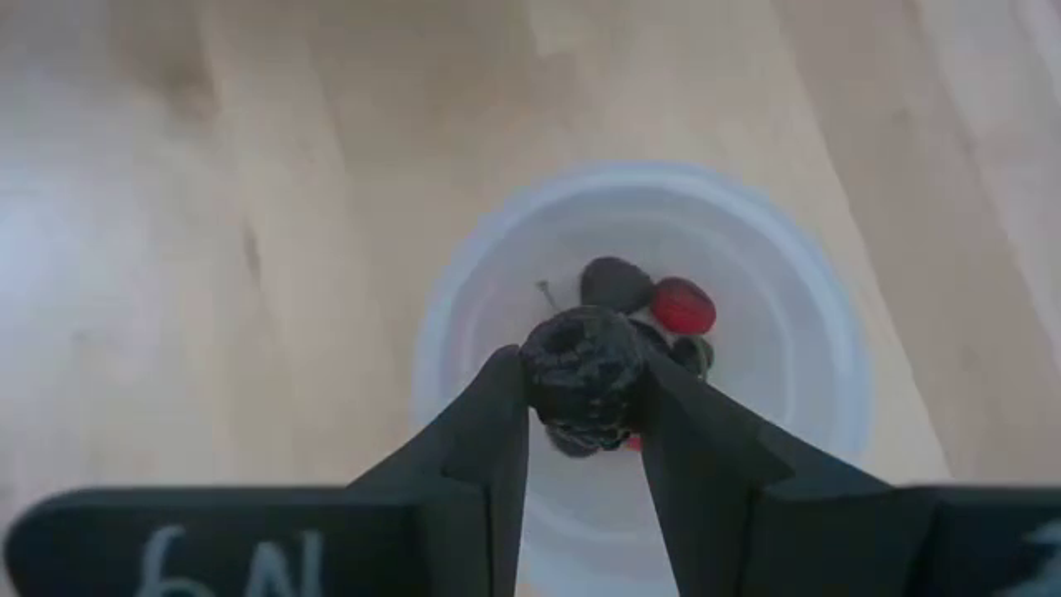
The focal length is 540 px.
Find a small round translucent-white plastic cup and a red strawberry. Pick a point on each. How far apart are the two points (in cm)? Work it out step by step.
Small round translucent-white plastic cup: at (657, 214), depth ~ 14.6 cm
Red strawberry: at (683, 307), depth ~ 18.0 cm
Gap in the image plane ~ 3.1 cm
Depth gap = 18.0 - 14.6 = 3.4 cm
Distance = sqrt(gap in the image plane**2 + depth gap**2) = sqrt(3.1**2 + 3.4**2) = 4.6 cm
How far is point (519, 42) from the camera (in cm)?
22.0
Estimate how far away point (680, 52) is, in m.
0.212
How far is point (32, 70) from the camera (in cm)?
24.5
